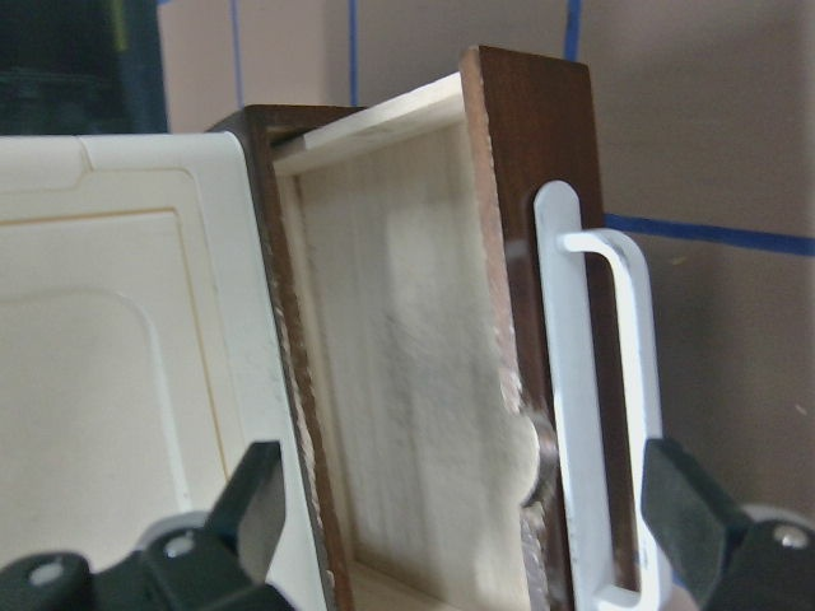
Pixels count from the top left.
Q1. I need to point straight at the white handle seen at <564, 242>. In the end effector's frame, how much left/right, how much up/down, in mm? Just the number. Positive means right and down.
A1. (43, -47)

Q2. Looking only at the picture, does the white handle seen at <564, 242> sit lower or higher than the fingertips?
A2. higher

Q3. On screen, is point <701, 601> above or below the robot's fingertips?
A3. below

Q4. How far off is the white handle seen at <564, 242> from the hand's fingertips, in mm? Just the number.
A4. 103

